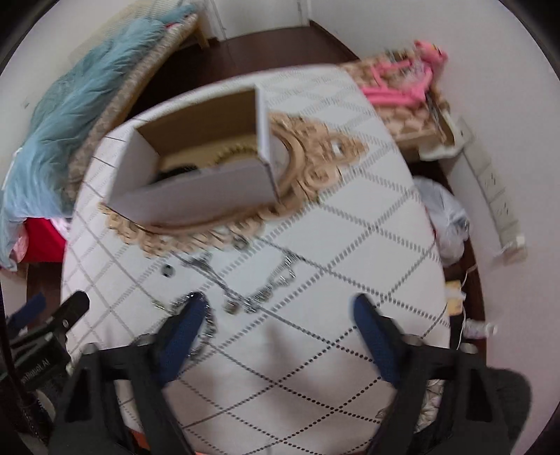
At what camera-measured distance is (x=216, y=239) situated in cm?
21.7

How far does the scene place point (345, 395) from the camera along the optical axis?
15.0 cm

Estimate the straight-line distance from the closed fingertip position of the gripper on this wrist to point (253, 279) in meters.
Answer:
0.074

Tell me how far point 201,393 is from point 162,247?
0.167 m

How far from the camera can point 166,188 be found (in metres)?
0.168

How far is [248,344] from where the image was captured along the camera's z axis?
0.179m

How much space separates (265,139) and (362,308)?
0.463ft

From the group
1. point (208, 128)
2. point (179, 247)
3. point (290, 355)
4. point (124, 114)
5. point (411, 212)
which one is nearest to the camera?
point (290, 355)

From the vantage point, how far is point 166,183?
6.40 inches

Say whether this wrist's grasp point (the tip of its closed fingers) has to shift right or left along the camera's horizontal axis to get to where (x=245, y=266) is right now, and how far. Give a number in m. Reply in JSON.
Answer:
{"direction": "left", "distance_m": 0.033}

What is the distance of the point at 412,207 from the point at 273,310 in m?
0.178

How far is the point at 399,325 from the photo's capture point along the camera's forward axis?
164 mm

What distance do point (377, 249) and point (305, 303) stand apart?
0.085 meters

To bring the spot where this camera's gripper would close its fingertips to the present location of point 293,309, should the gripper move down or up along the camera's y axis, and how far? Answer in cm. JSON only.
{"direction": "down", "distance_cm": 2.8}

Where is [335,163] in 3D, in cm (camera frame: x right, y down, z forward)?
(6.4, -8.4, 22.8)

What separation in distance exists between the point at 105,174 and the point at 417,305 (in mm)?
512

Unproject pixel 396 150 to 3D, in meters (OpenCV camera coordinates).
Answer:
(0.147, -0.109, 0.225)

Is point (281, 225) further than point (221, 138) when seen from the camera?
No

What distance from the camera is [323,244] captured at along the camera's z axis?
0.657 ft

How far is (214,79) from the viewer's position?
110.9 centimetres

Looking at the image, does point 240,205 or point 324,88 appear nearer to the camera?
point 240,205

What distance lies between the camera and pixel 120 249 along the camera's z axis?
0.235 meters

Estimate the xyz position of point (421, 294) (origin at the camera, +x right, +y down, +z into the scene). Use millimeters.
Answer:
(137, 55, 169)

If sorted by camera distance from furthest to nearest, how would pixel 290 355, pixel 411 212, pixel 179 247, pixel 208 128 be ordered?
1. pixel 208 128
2. pixel 179 247
3. pixel 411 212
4. pixel 290 355

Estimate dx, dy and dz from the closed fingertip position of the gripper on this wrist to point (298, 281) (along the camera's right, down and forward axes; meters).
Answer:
(0.017, 0.003, 0.063)

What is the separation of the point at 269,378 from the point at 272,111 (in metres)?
0.326

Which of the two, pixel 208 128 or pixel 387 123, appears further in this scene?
pixel 387 123
